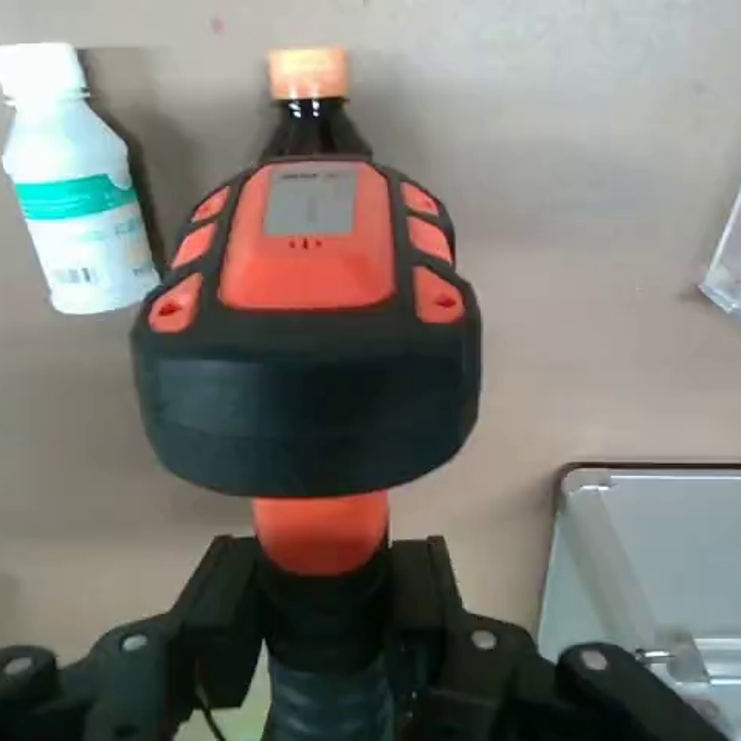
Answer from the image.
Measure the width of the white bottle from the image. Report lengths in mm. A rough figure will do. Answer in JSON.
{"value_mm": 42}
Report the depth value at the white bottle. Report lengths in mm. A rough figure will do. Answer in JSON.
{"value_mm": 221}
